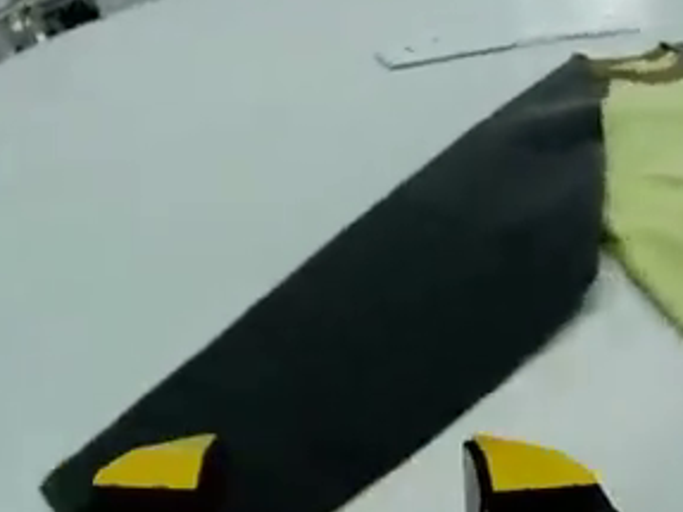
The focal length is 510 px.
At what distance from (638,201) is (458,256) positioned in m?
0.115

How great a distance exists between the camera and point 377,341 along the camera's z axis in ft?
0.730

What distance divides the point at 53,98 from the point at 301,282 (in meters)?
0.495

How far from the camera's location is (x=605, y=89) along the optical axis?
1.138ft

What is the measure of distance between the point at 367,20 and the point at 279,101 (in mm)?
203

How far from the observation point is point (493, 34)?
0.459 m

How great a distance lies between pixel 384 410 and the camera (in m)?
0.198

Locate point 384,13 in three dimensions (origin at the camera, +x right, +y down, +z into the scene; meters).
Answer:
(0.051, -0.286, 0.546)

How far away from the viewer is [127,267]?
0.944ft

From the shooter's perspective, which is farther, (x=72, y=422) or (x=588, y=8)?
(x=588, y=8)

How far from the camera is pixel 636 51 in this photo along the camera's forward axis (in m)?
0.404

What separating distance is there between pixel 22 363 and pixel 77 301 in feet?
0.170

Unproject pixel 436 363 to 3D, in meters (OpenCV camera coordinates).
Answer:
(0.040, 0.046, 0.210)

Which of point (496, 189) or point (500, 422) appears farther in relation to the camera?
point (496, 189)

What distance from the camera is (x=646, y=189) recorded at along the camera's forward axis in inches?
10.15

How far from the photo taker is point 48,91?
1.866 feet

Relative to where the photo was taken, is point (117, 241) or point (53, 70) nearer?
point (117, 241)

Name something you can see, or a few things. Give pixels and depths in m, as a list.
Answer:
- large white worktop (36, 241): 0.325 m
- flat pale strip (512, 44): 0.438 m
